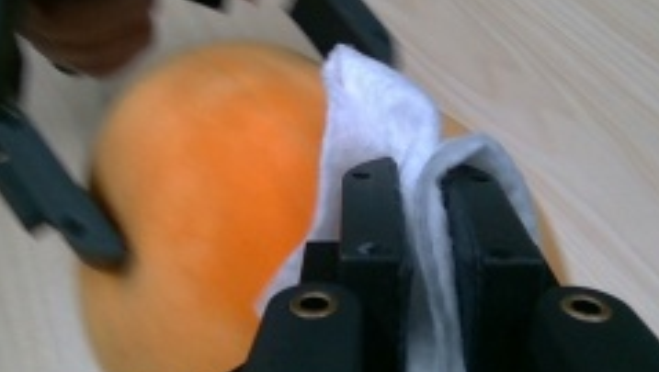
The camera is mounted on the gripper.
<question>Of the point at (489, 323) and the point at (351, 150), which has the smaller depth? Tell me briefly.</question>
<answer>Going with the point at (489, 323).</answer>
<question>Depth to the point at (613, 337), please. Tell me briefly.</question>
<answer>Approximately 6.2 centimetres.</answer>
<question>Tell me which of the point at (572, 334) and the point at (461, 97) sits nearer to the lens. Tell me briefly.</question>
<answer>Closer: the point at (572, 334)</answer>
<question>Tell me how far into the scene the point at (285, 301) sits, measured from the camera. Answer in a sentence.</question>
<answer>I'd say 6.9 centimetres.</answer>
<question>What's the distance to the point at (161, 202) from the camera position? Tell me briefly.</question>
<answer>11.2 centimetres.</answer>
